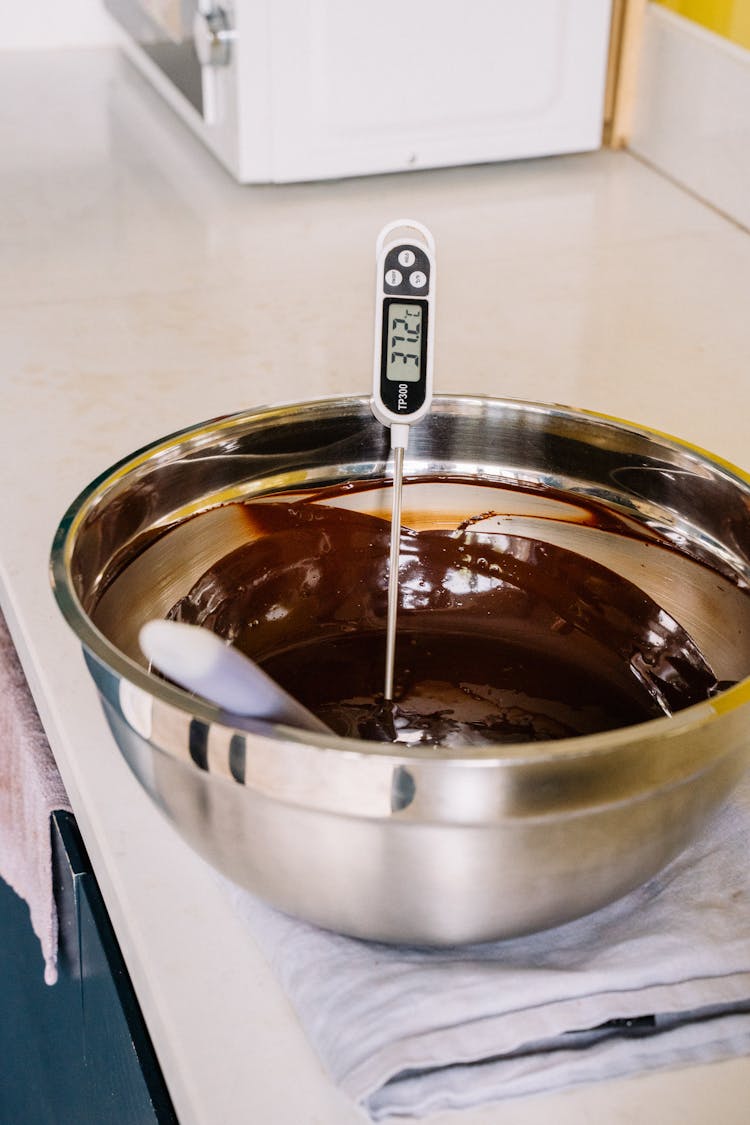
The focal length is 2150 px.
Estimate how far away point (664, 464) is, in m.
0.932
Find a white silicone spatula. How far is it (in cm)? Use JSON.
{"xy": [222, 673], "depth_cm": 77.3}
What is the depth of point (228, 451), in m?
0.952
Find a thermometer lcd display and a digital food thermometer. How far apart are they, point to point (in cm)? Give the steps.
Thermometer lcd display: pixel (404, 342), depth ~ 87.3 cm
Digital food thermometer: pixel (403, 370), depth ~ 88.0 cm
Offset across the image ~ 1.1 cm
Depth offset = 88.0 - 87.3 = 0.7 cm
Distance = sqrt(offset across the image**2 + depth offset**2) = sqrt(1.1**2 + 0.7**2) = 1.3 cm
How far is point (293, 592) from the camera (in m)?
0.958
